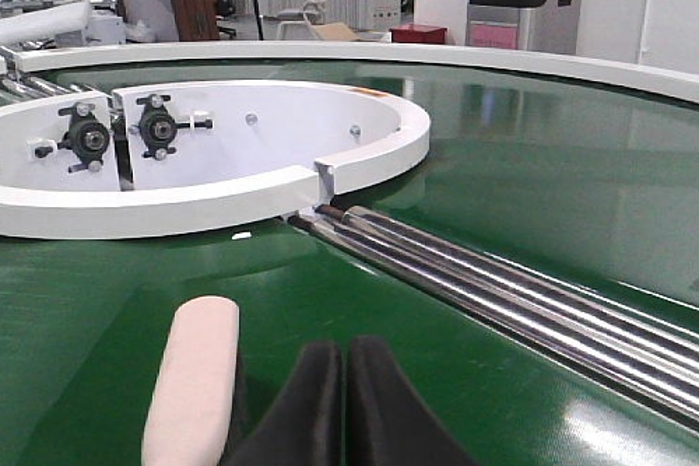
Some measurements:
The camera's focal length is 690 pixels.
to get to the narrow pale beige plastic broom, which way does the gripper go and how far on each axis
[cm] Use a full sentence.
Expressed in the hand's own frame, the displacement to the narrow pale beige plastic broom is 6.7 cm left, 12.0 cm down and 16.3 cm forward.

